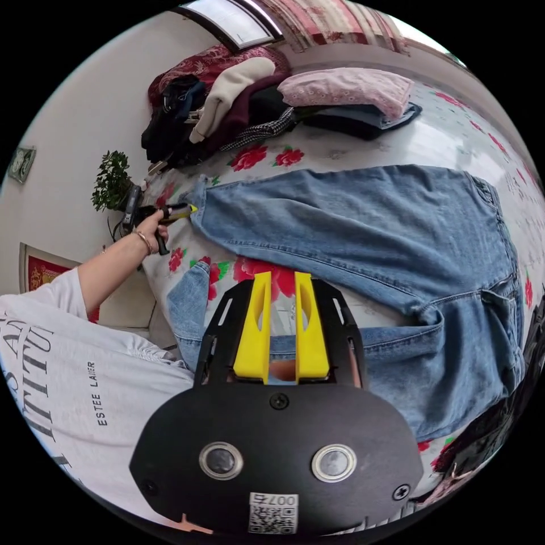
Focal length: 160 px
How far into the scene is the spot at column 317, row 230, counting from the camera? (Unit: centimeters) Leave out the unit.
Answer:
26.0
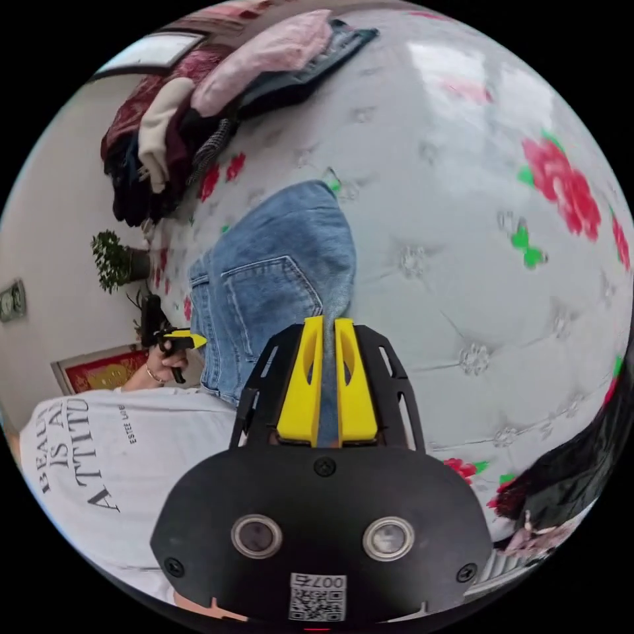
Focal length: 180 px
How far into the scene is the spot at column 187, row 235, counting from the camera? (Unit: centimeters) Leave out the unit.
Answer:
47.6
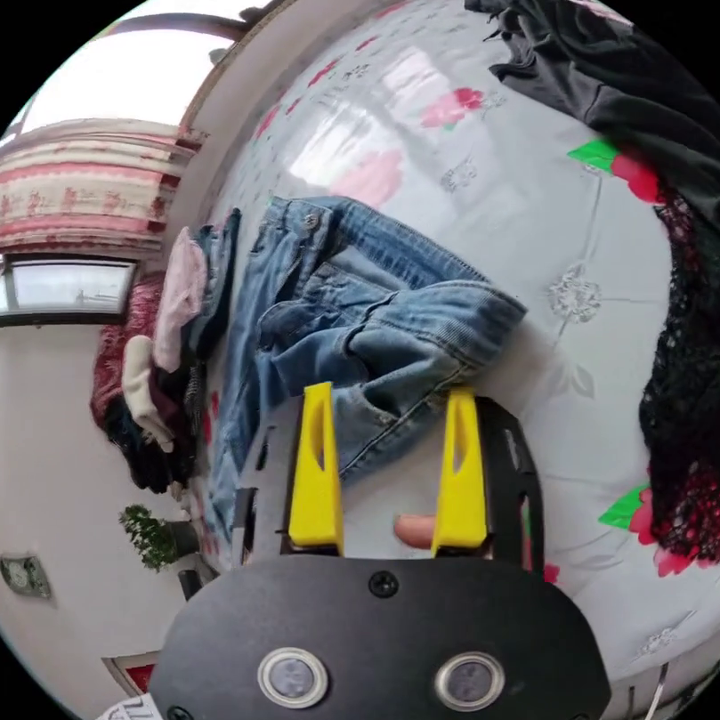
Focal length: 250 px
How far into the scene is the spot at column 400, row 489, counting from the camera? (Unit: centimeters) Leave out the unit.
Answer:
18.9
